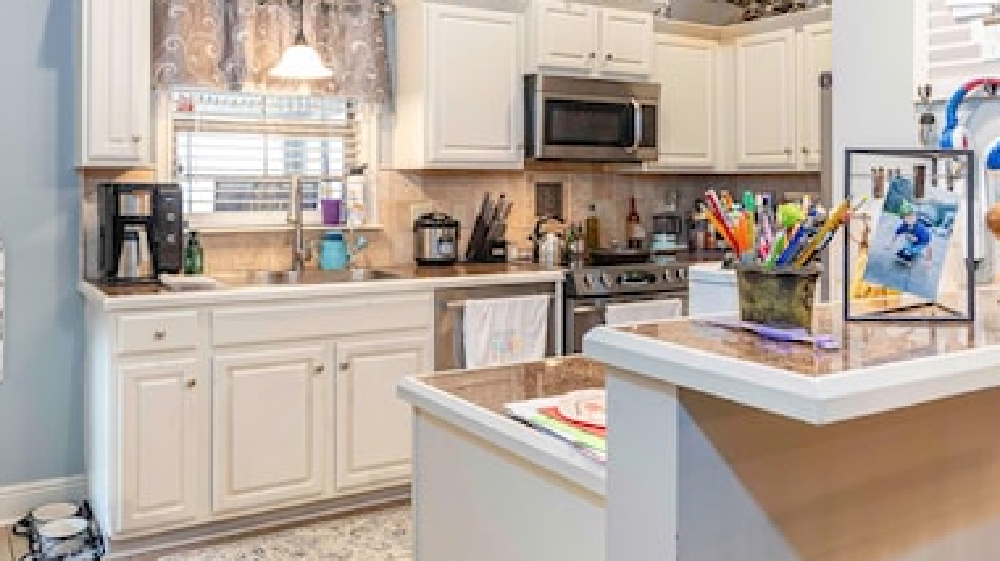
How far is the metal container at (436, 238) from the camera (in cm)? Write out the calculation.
Edge pixels: (436, 212), (436, 265)
True span ≈ 24.6 cm
Span in pixels = 265 − 212 = 53 px
Focal length ≈ 870 px
Distance from the camera = focal length × true span / span in pixels = 870 × 24.6 / 53 = 403.8 cm
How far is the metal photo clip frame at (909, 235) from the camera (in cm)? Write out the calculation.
Edge pixels: (909, 148), (909, 322)
True span ≈ 22.7 cm
Span in pixels = 322 − 148 = 174 px
Distance from the camera = focal length × true span / span in pixels = 870 × 22.7 / 174 = 113.5 cm
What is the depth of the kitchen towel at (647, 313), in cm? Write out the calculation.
Edge pixels: (603, 315), (682, 308)
True span ≈ 35.7 cm
Span in pixels = √((682 − 603)² + (315 − 308)²) = 79 px
Distance from the camera = focal length × true span / span in pixels = 870 × 35.7 / 79 = 393.2 cm
